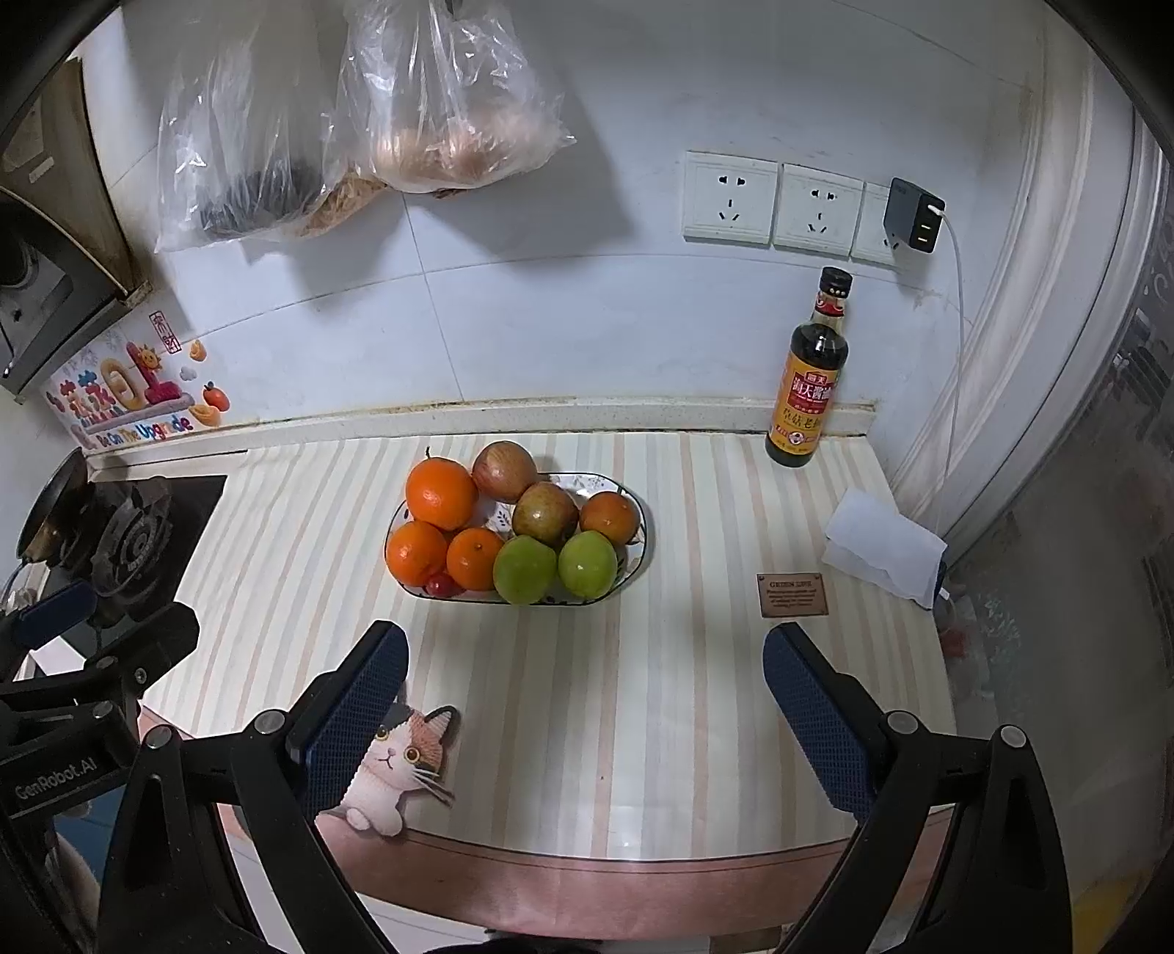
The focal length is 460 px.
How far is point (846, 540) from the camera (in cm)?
44.4
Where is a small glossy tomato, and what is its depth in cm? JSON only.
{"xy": [442, 585], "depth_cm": 42.4}
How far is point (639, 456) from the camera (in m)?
0.562
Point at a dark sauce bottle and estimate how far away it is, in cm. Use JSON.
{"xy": [811, 382], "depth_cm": 43.2}
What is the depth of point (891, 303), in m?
0.403
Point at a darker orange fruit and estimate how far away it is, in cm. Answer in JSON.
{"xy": [608, 515], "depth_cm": 44.0}
